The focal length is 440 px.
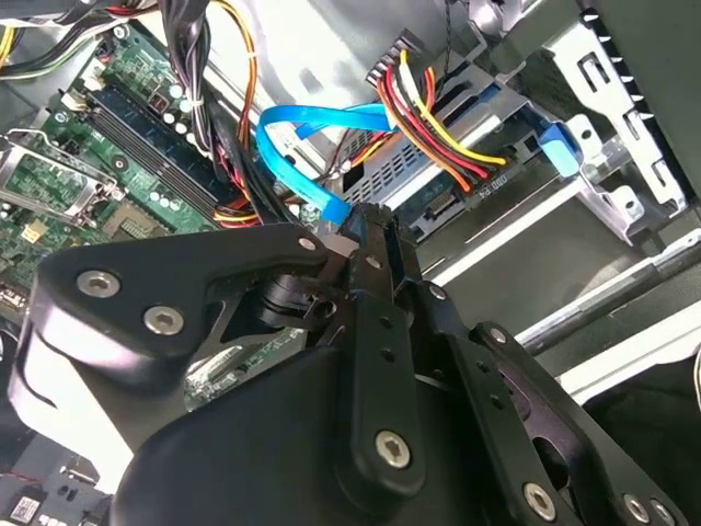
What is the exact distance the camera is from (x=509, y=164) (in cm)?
15.1

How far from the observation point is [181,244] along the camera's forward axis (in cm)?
8.7

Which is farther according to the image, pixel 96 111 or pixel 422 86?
pixel 96 111

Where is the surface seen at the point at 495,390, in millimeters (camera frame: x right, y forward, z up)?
(29, 86, -26)

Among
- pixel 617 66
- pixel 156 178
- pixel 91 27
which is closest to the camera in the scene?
pixel 617 66

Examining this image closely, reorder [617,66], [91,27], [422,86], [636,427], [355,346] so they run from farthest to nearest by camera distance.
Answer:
[636,427] → [91,27] → [422,86] → [617,66] → [355,346]

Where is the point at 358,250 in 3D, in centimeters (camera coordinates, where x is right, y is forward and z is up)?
(0.3, 12.1, 0.3)

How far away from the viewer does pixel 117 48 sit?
262 mm

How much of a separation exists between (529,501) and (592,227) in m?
0.184

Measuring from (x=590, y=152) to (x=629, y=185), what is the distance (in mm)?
22

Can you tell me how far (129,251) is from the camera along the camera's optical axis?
0.257 feet

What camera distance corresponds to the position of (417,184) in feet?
0.559

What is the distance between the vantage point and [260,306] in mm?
106

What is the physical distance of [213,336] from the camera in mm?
94

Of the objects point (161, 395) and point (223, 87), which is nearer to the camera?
point (161, 395)

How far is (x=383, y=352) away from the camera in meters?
0.083

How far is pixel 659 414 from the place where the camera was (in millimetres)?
597

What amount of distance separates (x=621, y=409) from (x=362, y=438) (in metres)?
0.716

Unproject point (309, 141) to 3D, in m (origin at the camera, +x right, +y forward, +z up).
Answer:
(-0.027, 0.304, 0.083)

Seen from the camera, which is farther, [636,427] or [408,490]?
[636,427]

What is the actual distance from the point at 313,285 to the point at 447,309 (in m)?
0.039

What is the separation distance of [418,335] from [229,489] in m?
0.068

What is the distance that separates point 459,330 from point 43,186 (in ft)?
1.067
